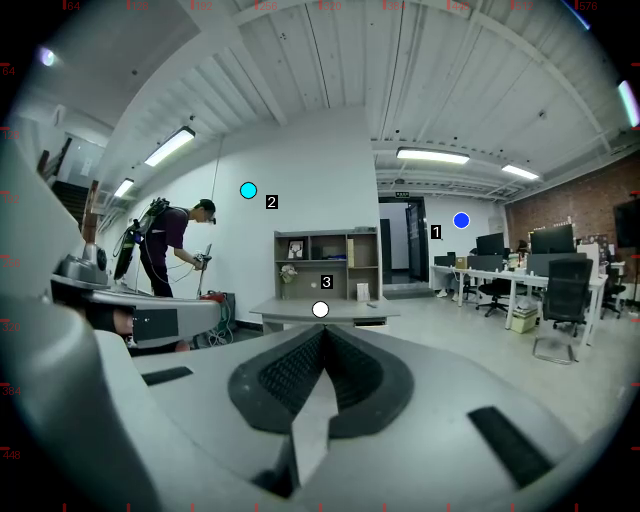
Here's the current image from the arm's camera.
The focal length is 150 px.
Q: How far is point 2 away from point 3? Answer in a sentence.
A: The actual distance between point 2 and point 3 is close to 1.48 metres.
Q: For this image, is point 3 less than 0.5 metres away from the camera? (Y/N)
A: N
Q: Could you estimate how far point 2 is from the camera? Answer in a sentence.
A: As far as I can tell, point 2 is 1.55 metres from the camera.
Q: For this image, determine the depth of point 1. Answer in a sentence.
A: Point 1 is at a depth of 3.33 metres.
